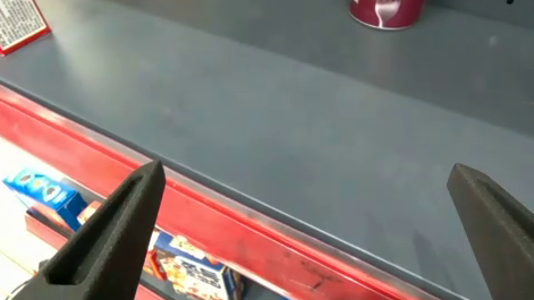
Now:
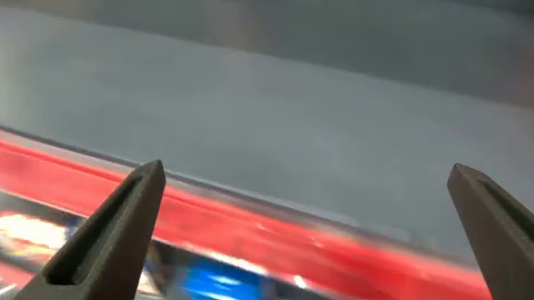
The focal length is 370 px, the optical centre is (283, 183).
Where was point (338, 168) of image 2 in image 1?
out of view
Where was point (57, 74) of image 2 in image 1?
[206, 96]
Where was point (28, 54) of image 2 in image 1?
[174, 69]
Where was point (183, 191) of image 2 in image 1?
[363, 275]
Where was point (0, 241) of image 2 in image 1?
hidden
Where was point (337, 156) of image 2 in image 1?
out of view
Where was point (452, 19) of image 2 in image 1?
out of view
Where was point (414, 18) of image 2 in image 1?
out of view
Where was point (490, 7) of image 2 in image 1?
out of view
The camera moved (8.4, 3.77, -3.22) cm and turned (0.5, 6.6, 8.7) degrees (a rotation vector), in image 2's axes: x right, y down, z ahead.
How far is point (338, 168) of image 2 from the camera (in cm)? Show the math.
Same point in image 1: out of view, so can't triangulate
Depth: about 22.2 cm
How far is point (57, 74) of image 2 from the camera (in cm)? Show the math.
Same point in image 1: (206, 96)
Lens distortion: small
Without the rotation = (206, 96) rotated by (-0.5, -6.6, -8.7) degrees = (148, 113)
Disparity in x = 148 - 57 = 91 px
Pixels from centre = 148 - 283 = -135 px
Depth = (focal length * move right - pixels from centre * move ahead) / disparity = (370 * 8.4 - (-135) * (-3.22)) / 91 = (3108 - 434.7) / 91 = 2673.3 / 91 = 29.4 cm
